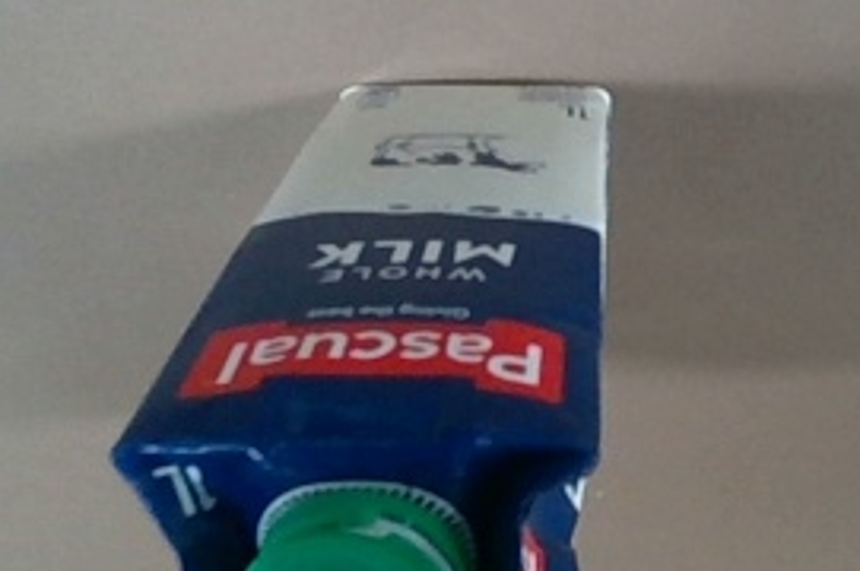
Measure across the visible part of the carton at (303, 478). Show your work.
Real span ≈ 6.4 cm
Endpoints: (121, 474), (584, 486)
Span in pixels = √((584 - 121)² + (486 - 474)²) = 463 px
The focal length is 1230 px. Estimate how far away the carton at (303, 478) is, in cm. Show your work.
Distance from the camera = focal length × real span / span in pixels = 1230 × 6.4 / 463 = 17.0 cm
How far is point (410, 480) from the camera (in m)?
0.17
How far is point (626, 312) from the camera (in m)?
0.36
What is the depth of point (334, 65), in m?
0.34
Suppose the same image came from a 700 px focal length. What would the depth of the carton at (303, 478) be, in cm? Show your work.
Distance from the camera = focal length × real span / span in pixels = 700 × 6.4 / 463 = 9.7 cm
